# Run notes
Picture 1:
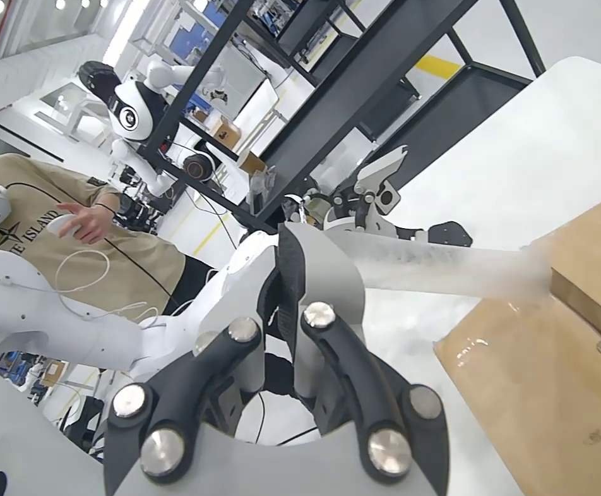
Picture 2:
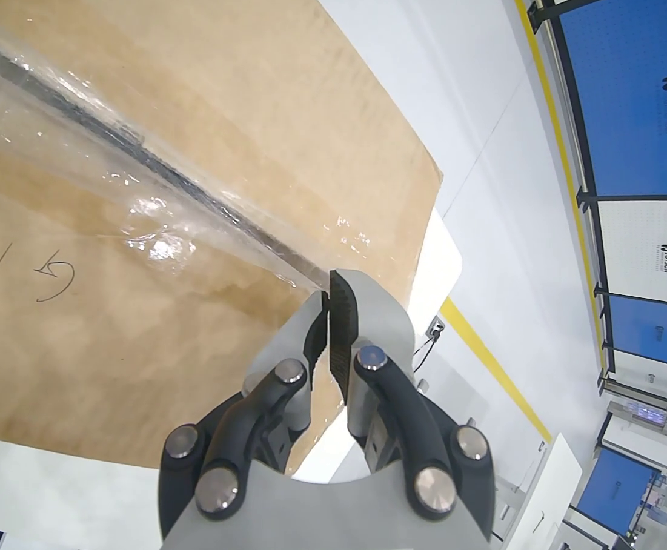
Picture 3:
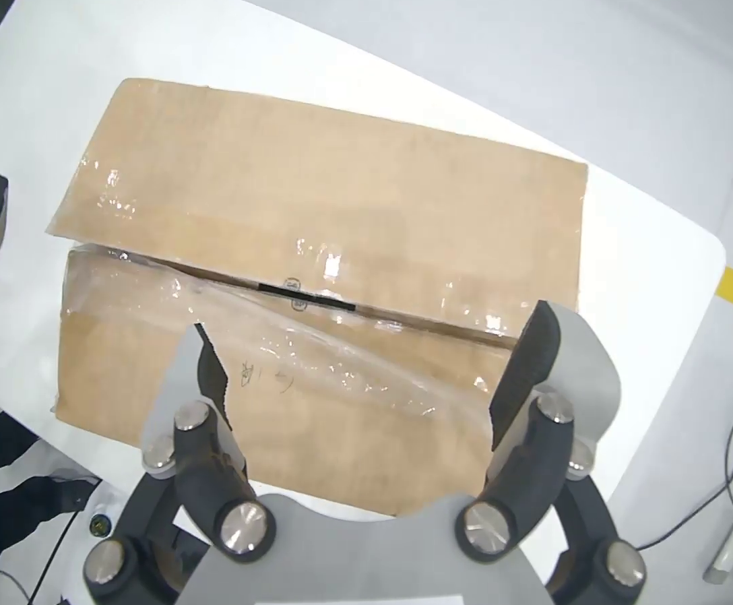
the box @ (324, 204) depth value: 188 millimetres
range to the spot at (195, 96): 202 millimetres
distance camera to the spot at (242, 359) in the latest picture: 204 millimetres
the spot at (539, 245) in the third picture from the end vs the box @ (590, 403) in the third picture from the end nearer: The box @ (590, 403) in the third picture from the end
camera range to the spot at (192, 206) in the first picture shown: 3181 millimetres
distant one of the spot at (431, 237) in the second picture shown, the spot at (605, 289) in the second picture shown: The spot at (605, 289) in the second picture shown
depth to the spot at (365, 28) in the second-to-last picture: 923 millimetres
